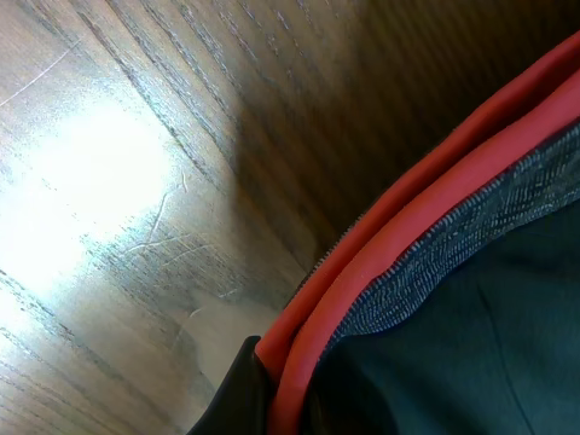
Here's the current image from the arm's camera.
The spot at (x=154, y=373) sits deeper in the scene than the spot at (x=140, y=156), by 31 mm.
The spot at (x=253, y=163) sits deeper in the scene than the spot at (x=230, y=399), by 56 mm.
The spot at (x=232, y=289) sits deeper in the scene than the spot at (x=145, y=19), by 33 mm.
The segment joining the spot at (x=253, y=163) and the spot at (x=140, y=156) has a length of 33 mm.
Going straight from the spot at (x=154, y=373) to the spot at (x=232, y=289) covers 47 mm.
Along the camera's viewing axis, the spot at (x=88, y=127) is 110 mm out.
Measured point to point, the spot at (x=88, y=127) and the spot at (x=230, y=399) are 86 mm apart.
